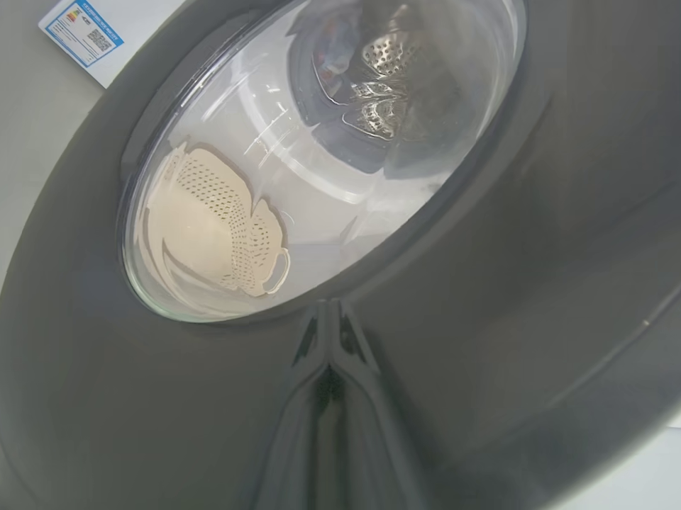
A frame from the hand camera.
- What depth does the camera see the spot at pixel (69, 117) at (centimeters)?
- 47.1cm.
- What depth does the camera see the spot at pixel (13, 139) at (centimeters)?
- 41.2cm.
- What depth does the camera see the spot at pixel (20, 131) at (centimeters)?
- 41.9cm.
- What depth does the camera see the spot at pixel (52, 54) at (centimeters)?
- 45.4cm.
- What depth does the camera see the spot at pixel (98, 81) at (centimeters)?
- 50.5cm.
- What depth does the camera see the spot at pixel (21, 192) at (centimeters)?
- 41.6cm.
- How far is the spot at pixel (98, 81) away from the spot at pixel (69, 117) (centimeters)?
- 7.8cm.
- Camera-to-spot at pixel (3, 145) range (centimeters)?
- 40.3cm.
